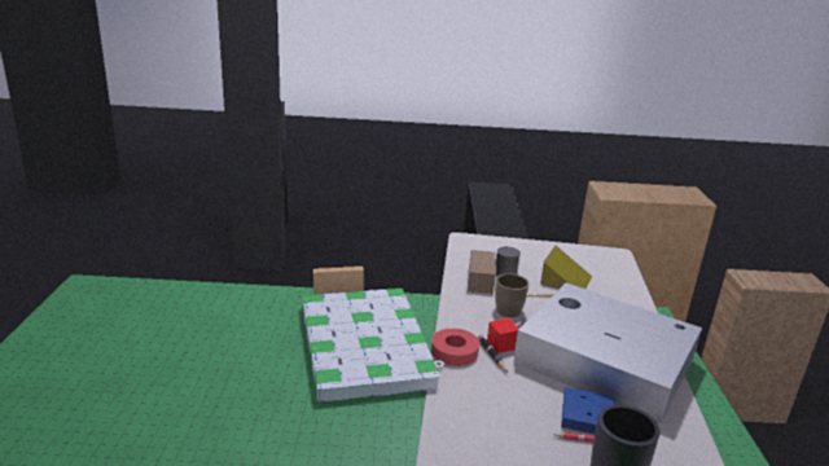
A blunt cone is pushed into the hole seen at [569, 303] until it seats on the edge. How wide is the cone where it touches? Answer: 3.6 centimeters
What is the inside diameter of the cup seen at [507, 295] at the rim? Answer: 4.8 centimeters
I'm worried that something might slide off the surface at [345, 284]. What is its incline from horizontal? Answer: 90 deg
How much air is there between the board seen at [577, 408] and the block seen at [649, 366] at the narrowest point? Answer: 0.6 centimeters
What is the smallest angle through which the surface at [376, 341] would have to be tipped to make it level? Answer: 0 deg
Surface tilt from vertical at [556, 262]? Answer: 60 deg
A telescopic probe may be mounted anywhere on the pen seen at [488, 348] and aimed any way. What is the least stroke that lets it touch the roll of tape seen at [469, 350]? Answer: 0.9 centimeters
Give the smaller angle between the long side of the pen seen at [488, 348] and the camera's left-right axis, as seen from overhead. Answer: 69 deg
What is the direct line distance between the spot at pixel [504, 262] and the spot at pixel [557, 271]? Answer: 9.5 centimeters
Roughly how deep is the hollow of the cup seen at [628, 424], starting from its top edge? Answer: 7.1 centimeters
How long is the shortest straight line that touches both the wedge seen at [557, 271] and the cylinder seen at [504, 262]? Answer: 4.6 centimeters
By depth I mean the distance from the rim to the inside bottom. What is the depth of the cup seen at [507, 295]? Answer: 5.1 centimeters
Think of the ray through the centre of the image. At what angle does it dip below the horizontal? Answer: 25 deg
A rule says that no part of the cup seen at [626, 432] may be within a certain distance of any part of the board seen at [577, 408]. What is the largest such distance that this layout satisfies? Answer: 2.7 centimeters
